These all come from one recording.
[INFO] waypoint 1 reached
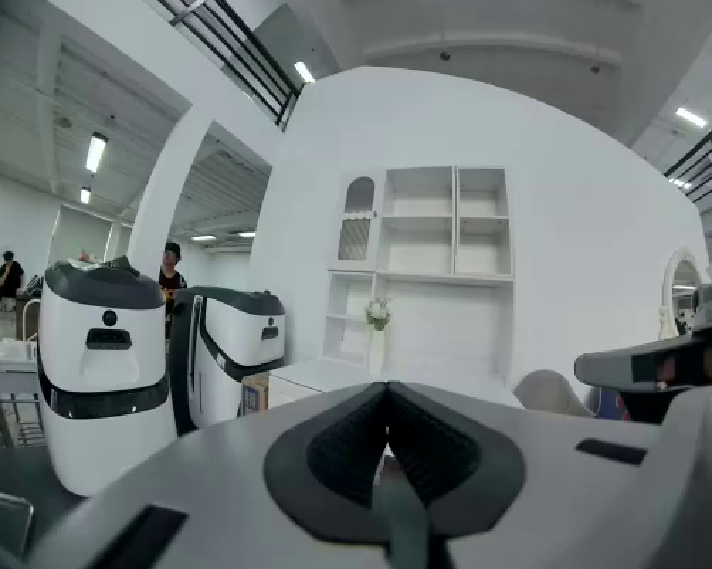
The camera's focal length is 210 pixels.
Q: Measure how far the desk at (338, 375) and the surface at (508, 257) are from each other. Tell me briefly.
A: Close to 998 millimetres.
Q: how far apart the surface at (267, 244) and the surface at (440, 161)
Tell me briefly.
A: roughly 1580 millimetres
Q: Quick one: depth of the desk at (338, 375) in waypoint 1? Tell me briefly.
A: Its depth is about 925 millimetres.
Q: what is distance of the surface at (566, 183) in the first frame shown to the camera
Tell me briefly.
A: I'd estimate 913 millimetres.
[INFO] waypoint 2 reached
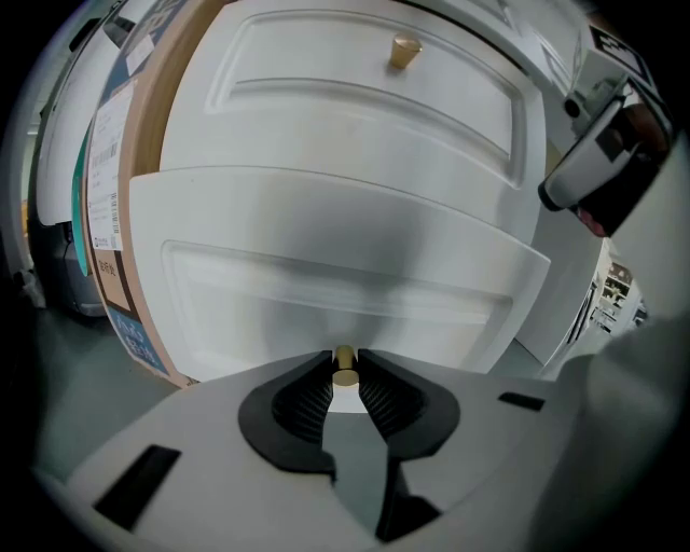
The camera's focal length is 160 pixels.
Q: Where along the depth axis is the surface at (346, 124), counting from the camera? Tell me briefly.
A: Estimated at 86 millimetres.
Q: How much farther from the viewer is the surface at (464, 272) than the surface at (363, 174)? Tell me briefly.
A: Roughly 30 millimetres farther from the camera.
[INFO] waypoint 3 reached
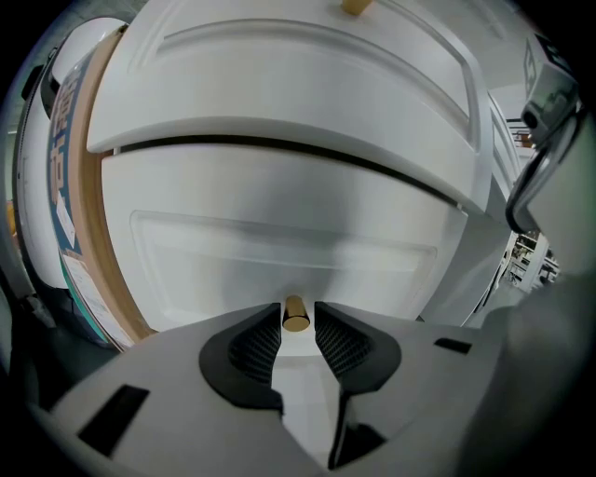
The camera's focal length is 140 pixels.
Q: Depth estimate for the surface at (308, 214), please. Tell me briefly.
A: Roughly 87 millimetres from the viewpoint.
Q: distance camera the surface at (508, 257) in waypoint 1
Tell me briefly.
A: Roughly 897 millimetres.
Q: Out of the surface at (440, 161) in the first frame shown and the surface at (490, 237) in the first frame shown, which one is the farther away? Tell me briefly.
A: The surface at (440, 161) in the first frame shown, by depth.
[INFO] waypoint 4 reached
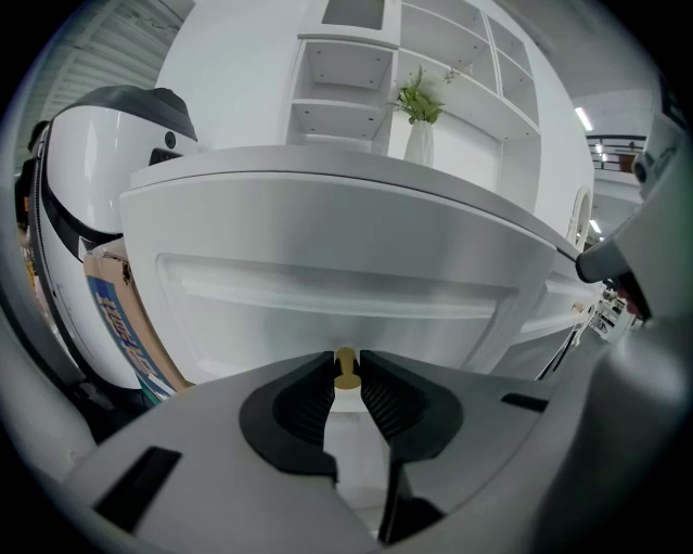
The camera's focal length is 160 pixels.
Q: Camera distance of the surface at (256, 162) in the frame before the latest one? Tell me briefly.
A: Approximately 72 millimetres.
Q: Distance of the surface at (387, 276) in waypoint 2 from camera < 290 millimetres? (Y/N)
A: Y.
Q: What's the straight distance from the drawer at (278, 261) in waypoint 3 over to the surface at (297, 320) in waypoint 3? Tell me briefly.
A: It comes to 49 millimetres.
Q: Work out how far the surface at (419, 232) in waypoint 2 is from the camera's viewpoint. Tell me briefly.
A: Its depth is about 115 millimetres.
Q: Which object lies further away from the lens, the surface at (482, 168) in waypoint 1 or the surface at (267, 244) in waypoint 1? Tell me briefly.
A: The more distant is the surface at (267, 244) in waypoint 1.
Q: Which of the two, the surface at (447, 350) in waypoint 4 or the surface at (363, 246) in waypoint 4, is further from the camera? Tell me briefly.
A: The surface at (447, 350) in waypoint 4 is more distant.
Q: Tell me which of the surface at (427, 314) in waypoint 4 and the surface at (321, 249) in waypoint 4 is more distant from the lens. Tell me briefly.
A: The surface at (427, 314) in waypoint 4, by depth.
